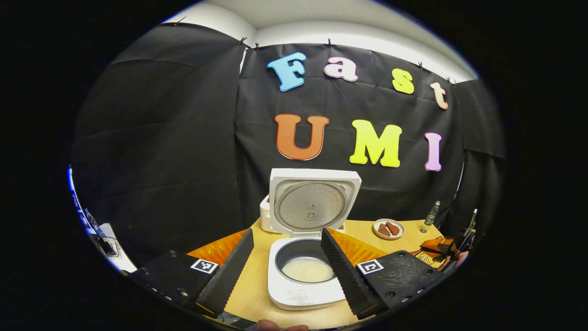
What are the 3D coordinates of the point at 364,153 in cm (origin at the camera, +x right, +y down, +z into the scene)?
(41.1, -9.6, 77.9)

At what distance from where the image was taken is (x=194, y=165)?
62.4 centimetres

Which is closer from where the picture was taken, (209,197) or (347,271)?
(347,271)

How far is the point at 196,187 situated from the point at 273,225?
0.522m

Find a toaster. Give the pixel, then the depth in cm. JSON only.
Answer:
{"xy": [265, 218], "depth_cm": 59.1}

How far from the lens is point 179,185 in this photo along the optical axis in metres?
0.557

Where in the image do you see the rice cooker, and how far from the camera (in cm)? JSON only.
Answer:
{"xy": [305, 276], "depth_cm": 32.5}

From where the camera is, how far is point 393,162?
72.9cm

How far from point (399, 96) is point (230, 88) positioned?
3.463 feet

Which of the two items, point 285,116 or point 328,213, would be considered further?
point 285,116

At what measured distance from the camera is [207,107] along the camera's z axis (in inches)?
24.65

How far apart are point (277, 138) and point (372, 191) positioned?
683 millimetres

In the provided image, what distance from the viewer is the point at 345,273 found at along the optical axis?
0.071 meters

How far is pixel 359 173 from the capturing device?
0.802 metres

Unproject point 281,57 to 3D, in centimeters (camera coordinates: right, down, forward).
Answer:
(-7.7, -85.7, 72.7)

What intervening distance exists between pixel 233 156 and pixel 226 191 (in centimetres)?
24.3

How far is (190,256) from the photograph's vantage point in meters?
0.064

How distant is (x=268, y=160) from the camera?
87.2 centimetres

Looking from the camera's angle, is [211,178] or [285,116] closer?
[211,178]
